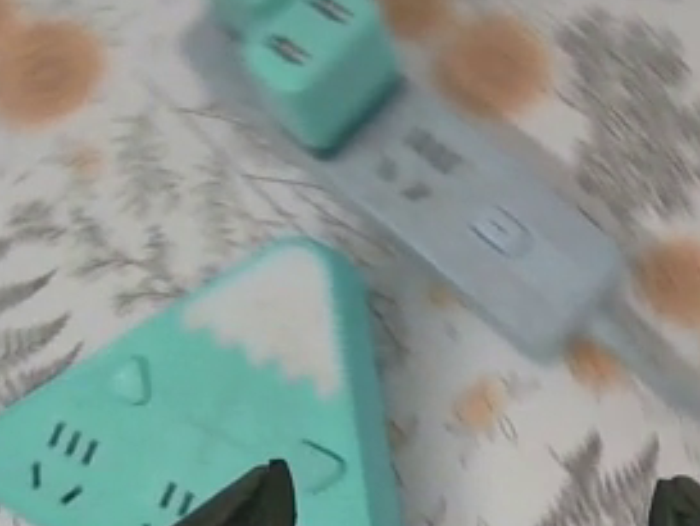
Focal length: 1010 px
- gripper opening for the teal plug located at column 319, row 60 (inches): 1.7
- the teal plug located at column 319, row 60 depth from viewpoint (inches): 11.5
